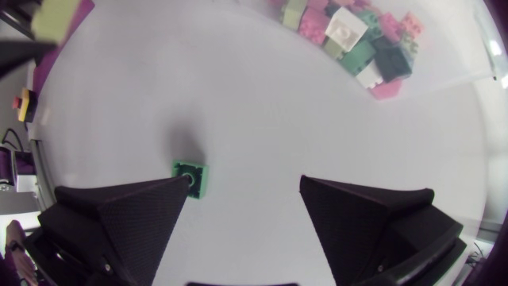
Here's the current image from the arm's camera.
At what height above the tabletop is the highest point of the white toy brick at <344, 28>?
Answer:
~6.7 cm
